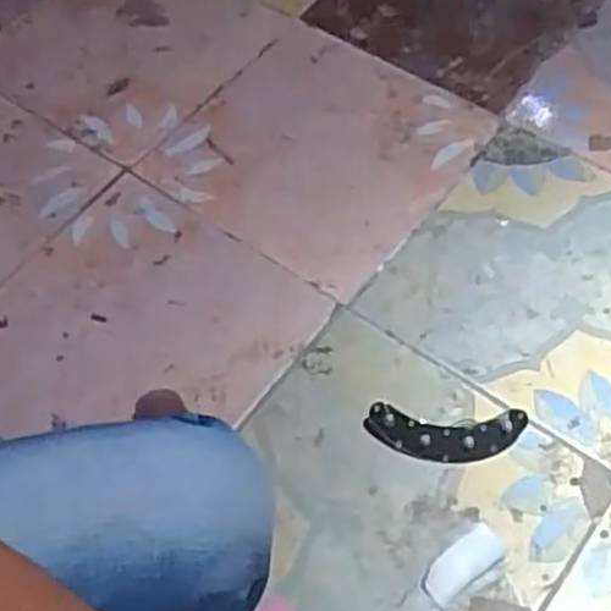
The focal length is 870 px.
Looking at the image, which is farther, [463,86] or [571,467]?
[463,86]

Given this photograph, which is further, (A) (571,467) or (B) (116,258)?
(B) (116,258)

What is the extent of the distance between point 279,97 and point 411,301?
414mm

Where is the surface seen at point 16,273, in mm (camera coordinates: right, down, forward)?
(-392, -44, 1201)

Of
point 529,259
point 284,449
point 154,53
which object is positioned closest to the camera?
point 284,449

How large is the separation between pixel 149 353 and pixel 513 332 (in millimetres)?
468

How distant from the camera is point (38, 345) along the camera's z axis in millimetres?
1149

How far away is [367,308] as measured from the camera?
1127 mm

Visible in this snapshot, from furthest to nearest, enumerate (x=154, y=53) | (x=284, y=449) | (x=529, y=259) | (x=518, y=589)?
(x=154, y=53) → (x=529, y=259) → (x=284, y=449) → (x=518, y=589)

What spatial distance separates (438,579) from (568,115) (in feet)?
2.279

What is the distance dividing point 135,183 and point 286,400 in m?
0.417

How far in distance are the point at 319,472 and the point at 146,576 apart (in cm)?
61.2

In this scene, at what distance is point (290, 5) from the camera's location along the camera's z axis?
1.521m

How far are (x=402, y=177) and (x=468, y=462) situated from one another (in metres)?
0.429

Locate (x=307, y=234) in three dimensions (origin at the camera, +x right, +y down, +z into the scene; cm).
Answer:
(0.3, -9.7, 119.0)

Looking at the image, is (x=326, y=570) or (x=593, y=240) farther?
(x=593, y=240)

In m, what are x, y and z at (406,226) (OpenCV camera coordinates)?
(0.138, -0.108, 1.189)

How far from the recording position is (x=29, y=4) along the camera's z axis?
1.489 metres

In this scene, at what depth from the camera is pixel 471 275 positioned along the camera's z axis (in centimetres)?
113.3

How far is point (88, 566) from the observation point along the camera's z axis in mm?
419

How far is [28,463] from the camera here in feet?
1.455

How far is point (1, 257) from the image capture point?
123.0 cm

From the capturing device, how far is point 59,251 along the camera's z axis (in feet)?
3.984
